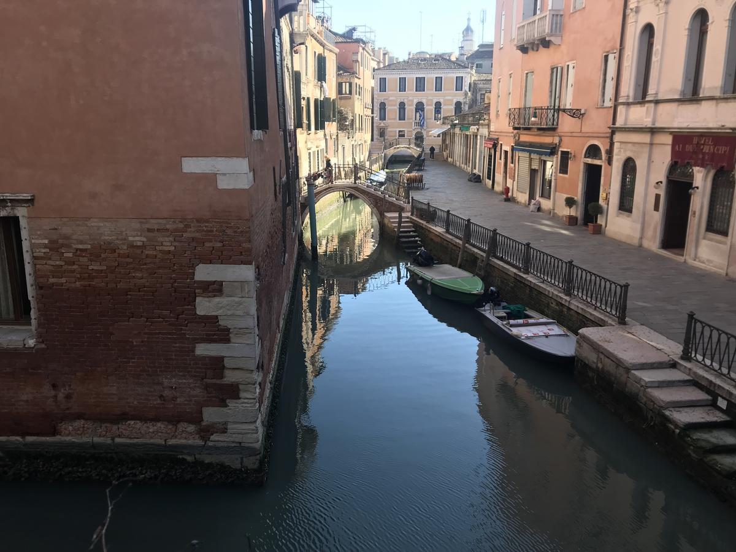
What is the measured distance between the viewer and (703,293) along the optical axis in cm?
1122

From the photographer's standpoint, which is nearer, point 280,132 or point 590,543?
point 590,543

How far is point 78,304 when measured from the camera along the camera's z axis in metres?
6.56

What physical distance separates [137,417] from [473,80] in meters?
58.7

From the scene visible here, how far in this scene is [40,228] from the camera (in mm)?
6316

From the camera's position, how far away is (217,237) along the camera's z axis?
6.32 meters

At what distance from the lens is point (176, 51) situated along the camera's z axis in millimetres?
5914

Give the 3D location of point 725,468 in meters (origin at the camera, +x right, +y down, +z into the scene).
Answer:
(4.25, 2.28, 6.96)

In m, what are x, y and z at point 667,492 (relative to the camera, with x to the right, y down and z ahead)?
(3.81, 2.75, 7.45)

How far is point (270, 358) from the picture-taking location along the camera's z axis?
29.9 feet

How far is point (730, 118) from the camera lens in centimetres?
1177

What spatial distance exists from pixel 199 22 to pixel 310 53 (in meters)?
25.9

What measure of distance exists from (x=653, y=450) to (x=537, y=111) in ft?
54.8

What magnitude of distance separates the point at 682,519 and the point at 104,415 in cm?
699

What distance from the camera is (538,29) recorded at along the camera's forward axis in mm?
21422

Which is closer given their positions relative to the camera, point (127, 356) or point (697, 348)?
point (127, 356)

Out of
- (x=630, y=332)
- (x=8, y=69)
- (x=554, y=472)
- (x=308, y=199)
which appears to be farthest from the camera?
(x=308, y=199)

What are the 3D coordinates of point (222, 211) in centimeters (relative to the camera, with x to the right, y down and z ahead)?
(-155, -68, 625)

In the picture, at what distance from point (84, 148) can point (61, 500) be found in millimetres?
4086

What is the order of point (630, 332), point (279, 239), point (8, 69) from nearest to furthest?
point (8, 69) → point (630, 332) → point (279, 239)

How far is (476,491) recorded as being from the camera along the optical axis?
758 centimetres

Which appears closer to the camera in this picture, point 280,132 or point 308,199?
point 280,132

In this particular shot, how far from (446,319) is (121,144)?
1034cm
